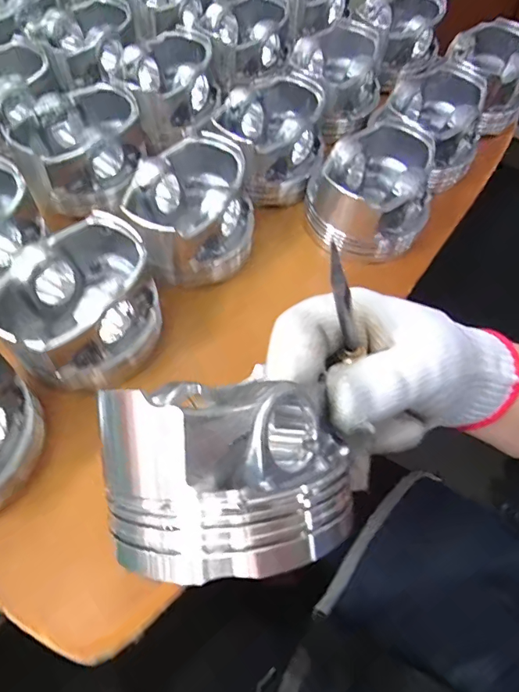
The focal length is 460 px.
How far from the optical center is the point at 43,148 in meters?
0.298

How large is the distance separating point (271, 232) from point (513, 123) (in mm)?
225

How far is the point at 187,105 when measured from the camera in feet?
1.052

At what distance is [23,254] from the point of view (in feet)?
0.764

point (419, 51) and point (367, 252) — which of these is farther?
point (419, 51)

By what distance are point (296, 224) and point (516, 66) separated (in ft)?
0.666

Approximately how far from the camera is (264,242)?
30.4cm

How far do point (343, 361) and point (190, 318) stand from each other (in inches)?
4.58

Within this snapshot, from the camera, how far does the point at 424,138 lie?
0.287m

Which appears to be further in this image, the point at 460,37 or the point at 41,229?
the point at 460,37

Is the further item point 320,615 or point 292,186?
point 320,615

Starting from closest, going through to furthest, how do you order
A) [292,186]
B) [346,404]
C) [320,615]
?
[346,404] < [292,186] < [320,615]

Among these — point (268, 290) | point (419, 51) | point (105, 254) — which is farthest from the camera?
point (419, 51)

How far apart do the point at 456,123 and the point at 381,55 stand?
10.2cm

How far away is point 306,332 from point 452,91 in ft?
0.913

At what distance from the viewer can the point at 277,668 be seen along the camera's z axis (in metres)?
0.445

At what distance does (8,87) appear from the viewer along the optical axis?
11.75 inches

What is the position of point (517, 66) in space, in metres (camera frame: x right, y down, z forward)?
(0.189, -0.205, 0.334)

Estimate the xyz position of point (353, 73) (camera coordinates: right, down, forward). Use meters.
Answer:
(0.067, -0.194, 0.324)

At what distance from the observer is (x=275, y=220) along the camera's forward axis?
314 millimetres

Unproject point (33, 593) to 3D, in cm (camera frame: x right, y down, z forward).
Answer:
(-9.8, 10.7, 19.7)

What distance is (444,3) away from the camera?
0.365 metres
